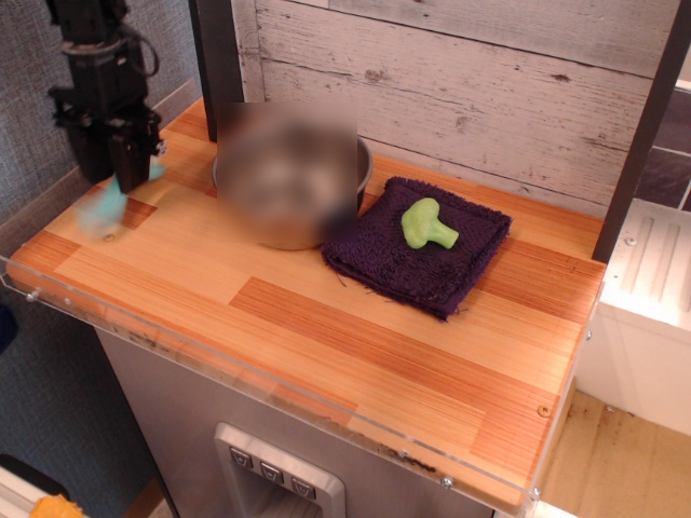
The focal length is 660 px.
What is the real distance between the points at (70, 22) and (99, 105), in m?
0.06
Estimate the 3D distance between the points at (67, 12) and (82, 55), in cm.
2.8
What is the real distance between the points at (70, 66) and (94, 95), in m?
0.02
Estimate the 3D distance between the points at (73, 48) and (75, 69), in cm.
2.0
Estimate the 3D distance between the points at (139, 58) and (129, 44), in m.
0.01
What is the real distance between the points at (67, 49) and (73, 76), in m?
0.03
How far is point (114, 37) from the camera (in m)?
0.46
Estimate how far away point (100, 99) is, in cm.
45.8
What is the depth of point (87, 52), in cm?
43.4
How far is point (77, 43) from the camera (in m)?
0.44
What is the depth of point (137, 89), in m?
0.48
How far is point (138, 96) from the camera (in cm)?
48.7
